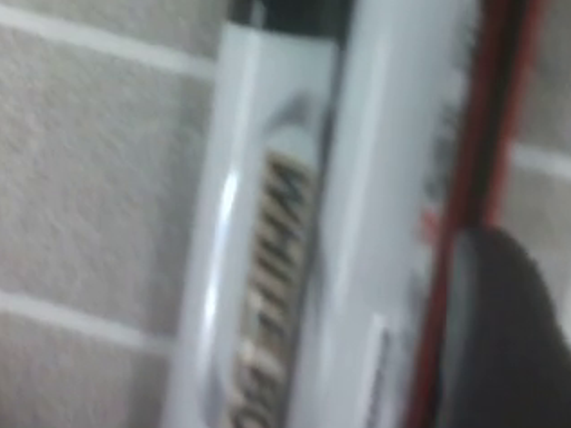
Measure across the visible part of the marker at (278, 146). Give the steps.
Physical size ≈ 1.6 cm
Edge pixels: (210, 136), (325, 154)
Size in pixels = √((325 - 210)² + (154 - 136)²) = 116 px
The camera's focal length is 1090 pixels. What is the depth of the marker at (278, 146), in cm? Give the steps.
Depth = focal length · physical size / size in pixels = 1090 · 1.6 / 116 = 15.0 cm
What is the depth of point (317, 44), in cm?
14.3
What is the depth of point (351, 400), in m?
0.147
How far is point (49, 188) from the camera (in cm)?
16.7
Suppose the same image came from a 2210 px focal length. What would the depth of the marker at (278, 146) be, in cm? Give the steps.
Depth = focal length · physical size / size in pixels = 2210 · 1.6 / 116 = 30.5 cm
